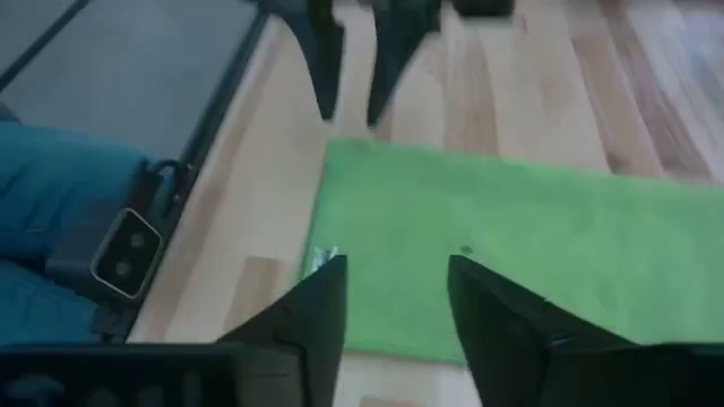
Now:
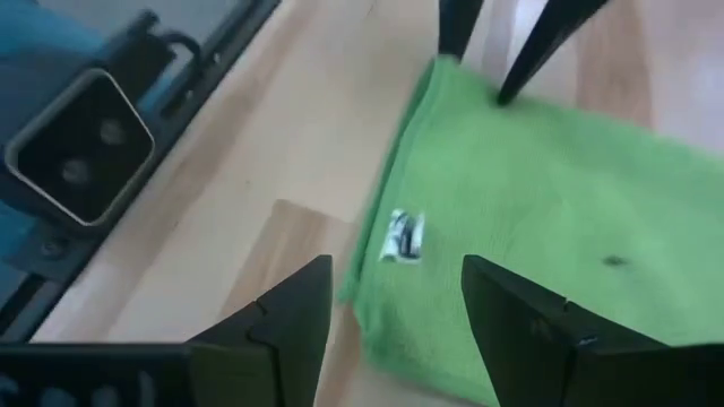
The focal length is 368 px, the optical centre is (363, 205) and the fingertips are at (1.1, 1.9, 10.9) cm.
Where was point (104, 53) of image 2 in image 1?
[124, 196]
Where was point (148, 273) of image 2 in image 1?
[173, 320]
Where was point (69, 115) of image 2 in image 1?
[115, 239]
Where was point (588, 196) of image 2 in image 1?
[444, 209]
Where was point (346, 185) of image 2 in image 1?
[287, 238]
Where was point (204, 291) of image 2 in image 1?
[208, 325]
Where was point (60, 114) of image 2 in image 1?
[111, 240]
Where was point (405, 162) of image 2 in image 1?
[322, 212]
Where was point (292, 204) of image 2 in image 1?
[256, 257]
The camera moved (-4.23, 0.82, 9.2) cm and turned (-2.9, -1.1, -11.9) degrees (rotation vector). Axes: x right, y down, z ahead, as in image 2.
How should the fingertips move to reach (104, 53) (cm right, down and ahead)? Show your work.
Match in image 1: (124, 196)
Lens distortion: small
Without the rotation = (124, 196) rotated by (2.9, 1.1, 11.9) degrees = (141, 130)
Disparity in y = 130 - 53 = 77 px
Pixels from centre = 130 - 205 = -75 px
Depth = (focal length × move down - pixels from centre × move ahead) / disparity = (368 × 0.82 - (-75) × 9.2) / 77 = (301.76 - (-690)) / 77 = 991.76 / 77 = 12.9 cm
Right of the camera = (x - centre x) × depth / focal length = (104 - 363) × 12.9 / 368 = -9.1 cm
Down from the camera = (y - centre y) × depth / focal length = (53 - 205) × 12.9 / 368 = -5.3 cm
Offset = (right, down, depth) - fingertips = (-9.1, -5.3, 12.9) - (1.1, 1.9, 10.9) = (-10.2, -7.2, 2.0) cm
If I closed now, would that point be between the fingertips? no
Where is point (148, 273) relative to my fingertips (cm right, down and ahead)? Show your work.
Match in image 1: (173, 320)
Lens distortion: small, but there's too little parallax to triangulate reliably
Depth by eye ≈ 13.8 cm
Right of the camera = (x - centre x) × depth / focal length = (148 - 363) × 13.8 / 368 = -8.1 cm
Down from the camera = (y - centre y) × depth / focal length = (273 - 205) × 13.8 / 368 = 2.6 cm
Offset = (right, down, depth) - fingertips = (-8.1, 2.6, 13.8) - (1.1, 1.9, 10.9) = (-9.2, 0.7, 2.9) cm
If I closed now, would that point be between the fingertips? no
